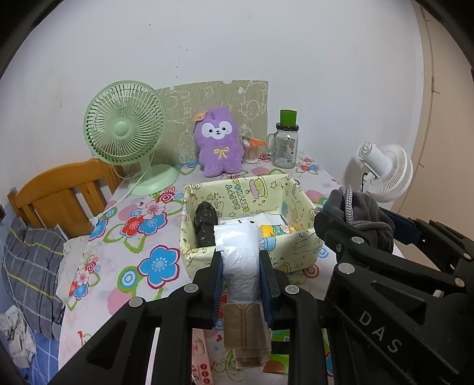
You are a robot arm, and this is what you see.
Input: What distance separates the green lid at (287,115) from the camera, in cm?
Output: I'd say 48.1 cm.
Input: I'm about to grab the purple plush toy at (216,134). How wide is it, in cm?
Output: Around 12.0 cm across.
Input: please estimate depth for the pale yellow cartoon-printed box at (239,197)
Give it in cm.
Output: 34.3 cm, roughly.
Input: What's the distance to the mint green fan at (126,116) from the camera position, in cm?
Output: Estimated at 31.0 cm.
